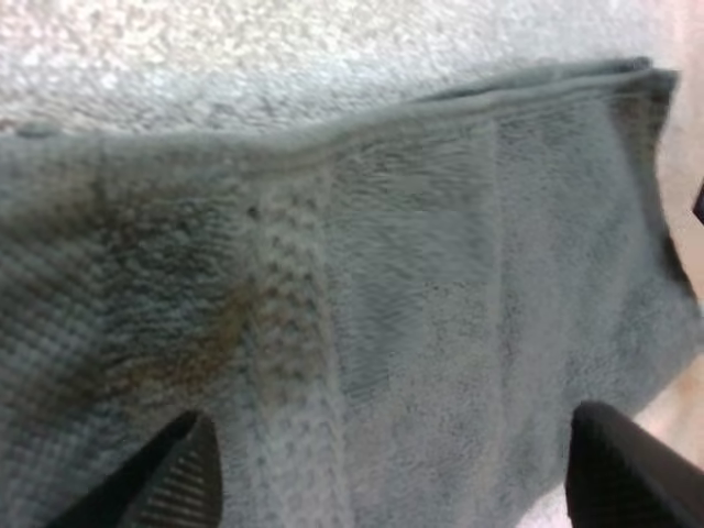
Question: Report the depth value at the surface at (x=18, y=340). Round it.
Answer: 4 in

Question: Now determine: the surface at (x=466, y=479) or the surface at (x=558, y=309), which is farther from the camera?
Answer: the surface at (x=558, y=309)

Question: How far into the scene is the surface at (x=526, y=231), counting from the camera? Round it.
Answer: 9 in

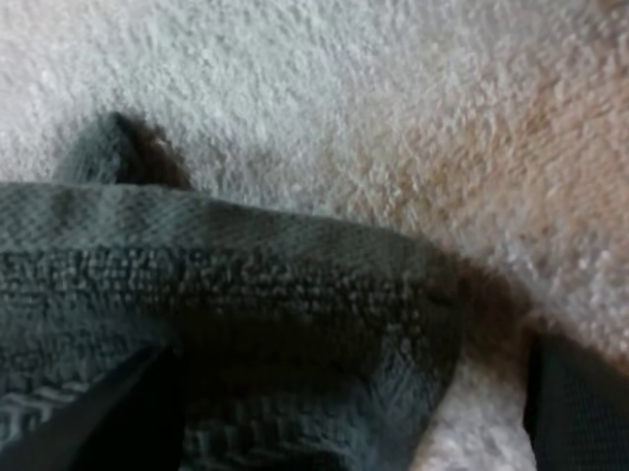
Question: Report the depth value at the surface at (x=466, y=404). Round it.
Answer: 5 in

Question: Now determine: the surface at (x=92, y=232) or the surface at (x=71, y=50), which is farther from the camera?
Answer: the surface at (x=71, y=50)

Question: How far into the scene is the surface at (x=141, y=32), counting from the camera? Round it.
Answer: 6 in

